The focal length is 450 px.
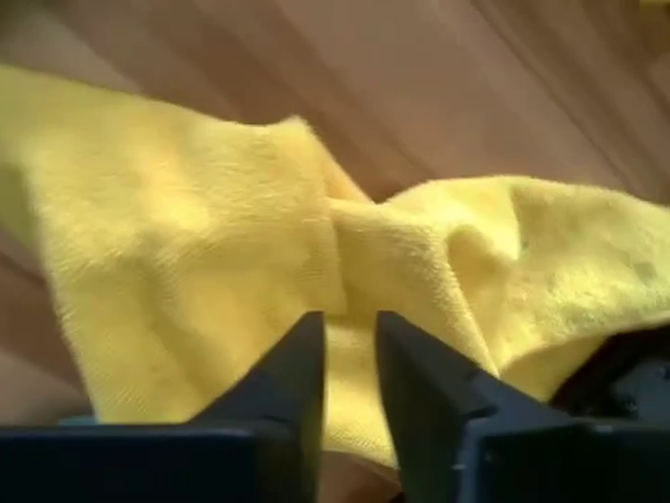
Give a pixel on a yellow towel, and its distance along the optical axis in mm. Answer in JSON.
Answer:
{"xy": [179, 239], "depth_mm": 131}

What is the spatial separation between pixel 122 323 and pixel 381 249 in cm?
8.8

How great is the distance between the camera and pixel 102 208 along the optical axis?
12.9 centimetres

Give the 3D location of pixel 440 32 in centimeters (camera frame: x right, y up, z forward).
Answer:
(3.8, 7.8, 16.3)

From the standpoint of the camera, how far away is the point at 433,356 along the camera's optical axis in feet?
0.262

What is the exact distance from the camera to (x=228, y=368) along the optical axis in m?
0.159

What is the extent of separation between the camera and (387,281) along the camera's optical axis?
16.2cm

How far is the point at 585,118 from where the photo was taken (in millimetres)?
184

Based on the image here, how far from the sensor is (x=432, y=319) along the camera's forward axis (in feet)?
0.527

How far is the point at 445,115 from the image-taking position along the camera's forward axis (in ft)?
0.577

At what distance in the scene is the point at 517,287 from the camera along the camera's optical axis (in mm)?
209

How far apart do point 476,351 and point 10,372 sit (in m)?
0.201

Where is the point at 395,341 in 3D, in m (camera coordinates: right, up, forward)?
(0.012, -0.017, 0.088)

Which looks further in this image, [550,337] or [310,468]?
[550,337]

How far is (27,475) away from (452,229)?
0.467 feet

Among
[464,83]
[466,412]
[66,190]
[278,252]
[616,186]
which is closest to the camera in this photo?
[466,412]

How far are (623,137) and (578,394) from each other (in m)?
0.118

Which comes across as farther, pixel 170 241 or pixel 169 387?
pixel 169 387
